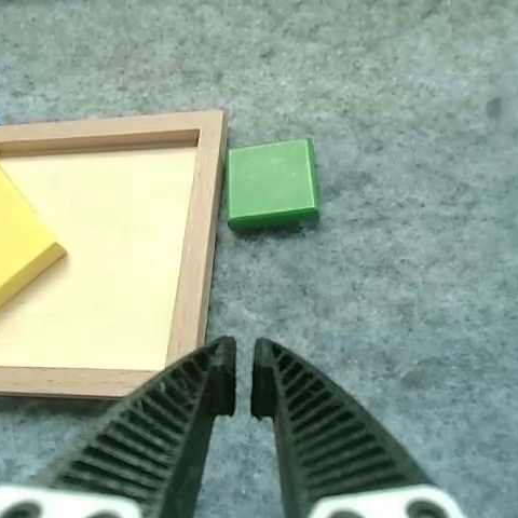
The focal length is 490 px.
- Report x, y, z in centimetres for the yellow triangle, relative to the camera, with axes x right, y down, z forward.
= -10.5, -0.6, 19.5
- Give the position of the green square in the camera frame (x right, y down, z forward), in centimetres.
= 0.2, -3.2, 18.8
